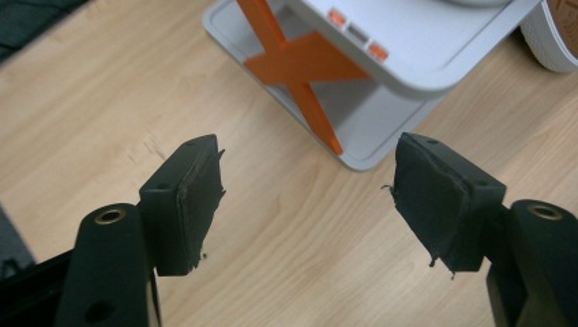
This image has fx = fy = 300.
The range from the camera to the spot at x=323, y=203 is 291 mm.
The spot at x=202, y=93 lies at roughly 327 mm from the camera.
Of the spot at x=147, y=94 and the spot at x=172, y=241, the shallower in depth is the spot at x=172, y=241.
